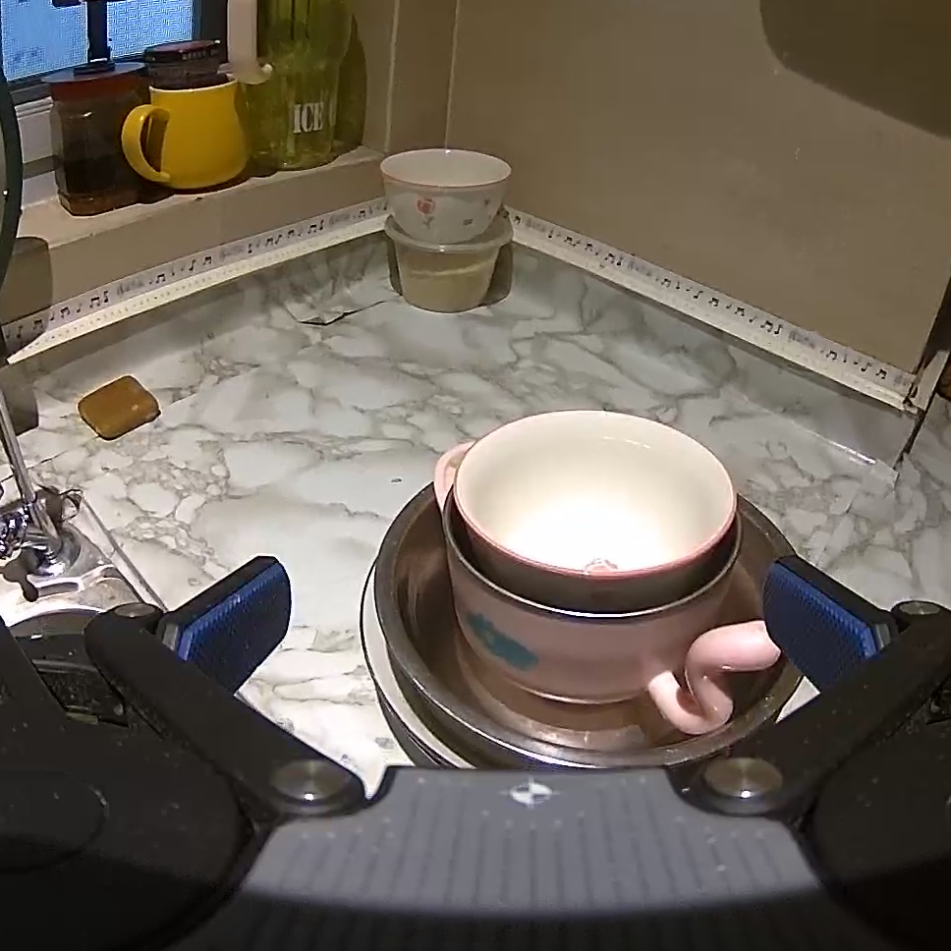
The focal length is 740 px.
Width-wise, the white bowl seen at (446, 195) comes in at 9.9 centimetres.
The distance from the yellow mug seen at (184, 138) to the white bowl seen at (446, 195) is 21.6 centimetres.
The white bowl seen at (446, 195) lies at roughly 58.2 centimetres from the camera.
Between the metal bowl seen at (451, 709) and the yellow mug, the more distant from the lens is the yellow mug.
